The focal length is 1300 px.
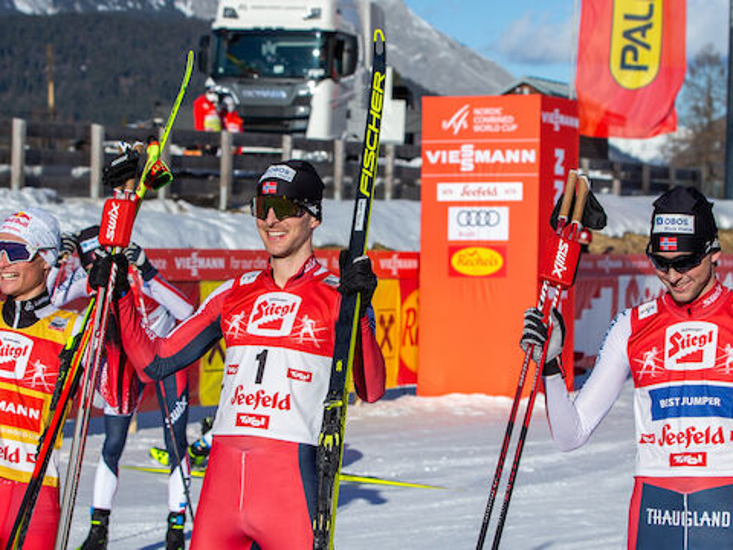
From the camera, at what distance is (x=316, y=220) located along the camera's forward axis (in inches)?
187

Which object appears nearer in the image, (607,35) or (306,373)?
(306,373)

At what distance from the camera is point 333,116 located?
87.4 feet

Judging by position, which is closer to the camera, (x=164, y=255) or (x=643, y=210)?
(x=164, y=255)

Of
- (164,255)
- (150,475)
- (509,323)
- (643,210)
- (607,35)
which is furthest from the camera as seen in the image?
(643,210)

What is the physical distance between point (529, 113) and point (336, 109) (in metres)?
12.2

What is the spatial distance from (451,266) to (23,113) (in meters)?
61.6

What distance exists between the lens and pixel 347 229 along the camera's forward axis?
22654mm

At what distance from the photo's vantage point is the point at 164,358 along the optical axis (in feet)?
15.5

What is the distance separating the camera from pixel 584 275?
16.7 m

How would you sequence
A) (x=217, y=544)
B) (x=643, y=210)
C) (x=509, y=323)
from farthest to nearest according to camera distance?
1. (x=643, y=210)
2. (x=509, y=323)
3. (x=217, y=544)

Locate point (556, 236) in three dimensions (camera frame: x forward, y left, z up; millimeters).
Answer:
(5060, -739, 151)

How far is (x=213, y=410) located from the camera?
44.7ft

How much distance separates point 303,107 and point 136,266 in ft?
66.4

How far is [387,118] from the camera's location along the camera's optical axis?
30986 millimetres

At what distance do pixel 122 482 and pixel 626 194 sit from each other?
25.8 metres

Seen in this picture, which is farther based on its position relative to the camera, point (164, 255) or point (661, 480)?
point (164, 255)

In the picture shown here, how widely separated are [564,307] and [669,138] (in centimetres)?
6378

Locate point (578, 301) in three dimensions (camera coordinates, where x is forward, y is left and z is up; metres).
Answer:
(16.58, -2.69, -0.34)

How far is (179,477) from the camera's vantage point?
745 cm

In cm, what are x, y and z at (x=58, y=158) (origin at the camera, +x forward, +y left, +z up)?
(2182, 520, 197)

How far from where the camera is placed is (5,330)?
496cm

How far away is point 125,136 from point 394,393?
9.91 meters
